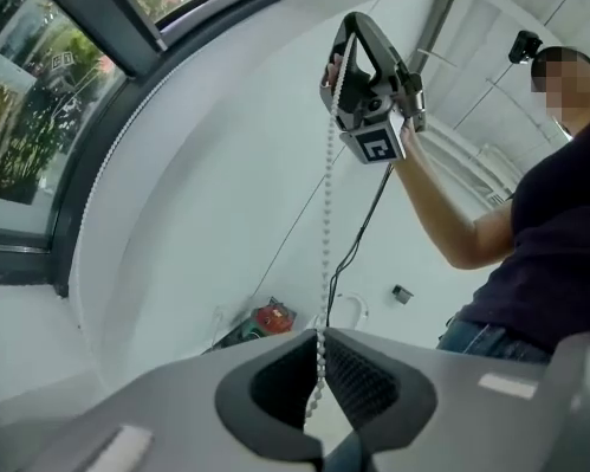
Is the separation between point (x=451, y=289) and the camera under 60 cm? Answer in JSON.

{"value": false}

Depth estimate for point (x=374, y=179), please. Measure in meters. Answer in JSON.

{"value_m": 1.711}

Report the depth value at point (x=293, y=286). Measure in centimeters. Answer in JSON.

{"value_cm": 159.0}

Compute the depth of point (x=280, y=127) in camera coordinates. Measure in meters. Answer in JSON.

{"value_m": 0.416}

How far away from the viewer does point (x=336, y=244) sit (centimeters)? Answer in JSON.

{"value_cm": 169.3}

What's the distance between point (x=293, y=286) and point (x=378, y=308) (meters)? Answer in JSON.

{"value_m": 0.882}

